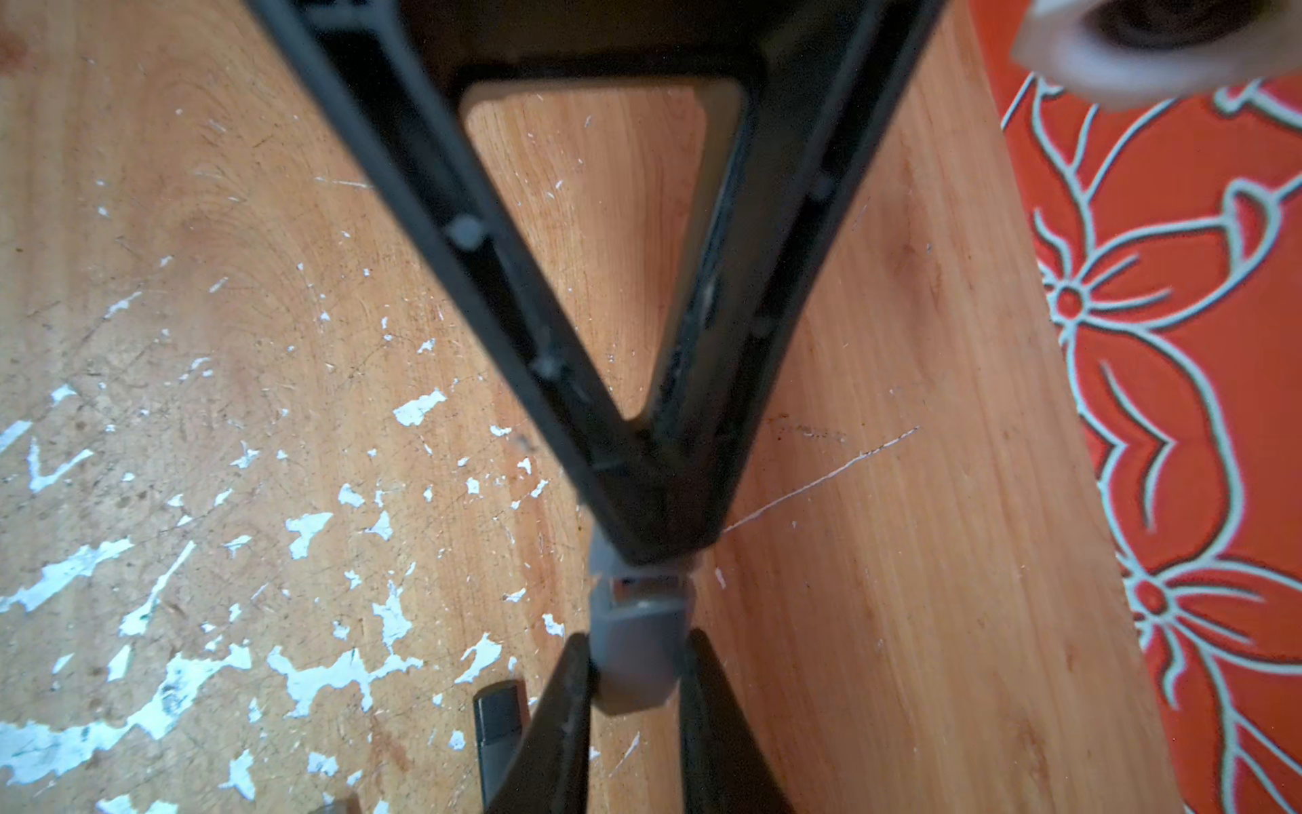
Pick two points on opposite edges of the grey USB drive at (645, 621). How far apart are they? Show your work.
True size ≈ 2.0 cm
Opposite edges: (589, 620), (690, 622)
Size in pixels = √((690 - 589)² + (622 - 620)²) = 101 px
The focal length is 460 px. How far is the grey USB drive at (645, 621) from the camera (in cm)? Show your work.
Distance = focal length · true size / size in pixels = 460 · 2.0 / 101 = 9.1 cm
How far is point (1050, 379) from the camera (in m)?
0.37
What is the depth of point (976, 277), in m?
0.35
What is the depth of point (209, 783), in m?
0.15
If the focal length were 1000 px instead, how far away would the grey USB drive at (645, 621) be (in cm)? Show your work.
Distance = focal length · true size / size in pixels = 1000 · 2.0 / 101 = 19.8 cm
